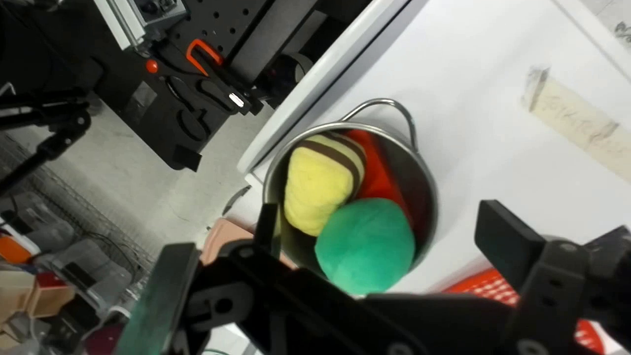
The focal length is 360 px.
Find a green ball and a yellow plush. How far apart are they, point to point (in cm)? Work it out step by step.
Green ball: at (365, 243), depth: about 22.0 cm
Yellow plush: at (327, 159), depth: about 23.2 cm
Offset in the image plane: about 5.6 cm
Depth offset = 23.2 - 22.0 = 1.2 cm
Straight-line distance = sqrt(offset in the image plane^2 + depth offset^2) = sqrt(5.6^2 + 1.2^2) = 5.7 cm
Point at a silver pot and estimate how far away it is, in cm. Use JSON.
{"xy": [415, 180], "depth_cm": 25.7}
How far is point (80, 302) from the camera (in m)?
1.290
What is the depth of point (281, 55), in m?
0.477
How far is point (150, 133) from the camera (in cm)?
48.0
